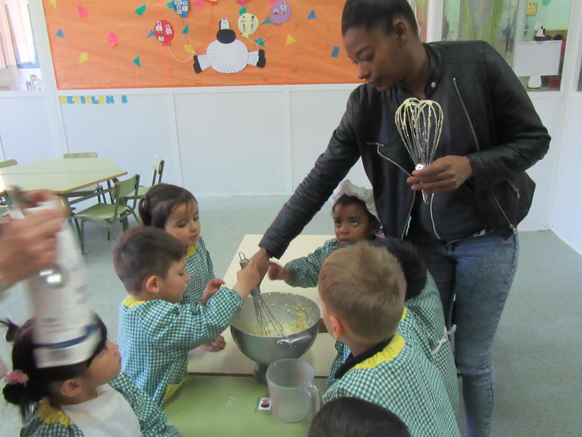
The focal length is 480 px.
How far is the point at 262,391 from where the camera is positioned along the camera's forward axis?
124 centimetres

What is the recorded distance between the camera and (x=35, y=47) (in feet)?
15.2

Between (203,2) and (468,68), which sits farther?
(203,2)

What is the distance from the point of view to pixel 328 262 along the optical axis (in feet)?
3.44

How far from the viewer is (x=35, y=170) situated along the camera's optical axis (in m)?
3.65

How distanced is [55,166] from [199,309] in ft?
10.1

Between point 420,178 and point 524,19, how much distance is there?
2.84 m

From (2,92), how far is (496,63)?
4.87 meters

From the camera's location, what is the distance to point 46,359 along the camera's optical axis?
0.68m

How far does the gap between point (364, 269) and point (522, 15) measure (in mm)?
3081

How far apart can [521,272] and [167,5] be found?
3621 millimetres

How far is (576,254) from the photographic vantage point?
10.6ft

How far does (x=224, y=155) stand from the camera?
15.5 feet

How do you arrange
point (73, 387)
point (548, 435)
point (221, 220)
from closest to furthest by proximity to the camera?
1. point (73, 387)
2. point (548, 435)
3. point (221, 220)

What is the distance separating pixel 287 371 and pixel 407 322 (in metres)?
0.33

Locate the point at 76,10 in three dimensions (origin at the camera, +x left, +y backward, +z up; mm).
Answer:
(1935, -4400, 1877)

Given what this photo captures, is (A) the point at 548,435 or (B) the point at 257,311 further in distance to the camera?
(A) the point at 548,435

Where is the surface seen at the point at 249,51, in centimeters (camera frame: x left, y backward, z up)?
(38, -439, 151)

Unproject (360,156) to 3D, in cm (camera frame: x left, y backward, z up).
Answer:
(-22, -151, 20)

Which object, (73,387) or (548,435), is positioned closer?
(73,387)

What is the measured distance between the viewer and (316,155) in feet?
15.4

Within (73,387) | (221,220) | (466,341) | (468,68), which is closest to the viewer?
(73,387)

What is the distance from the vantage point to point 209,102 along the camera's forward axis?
456 cm
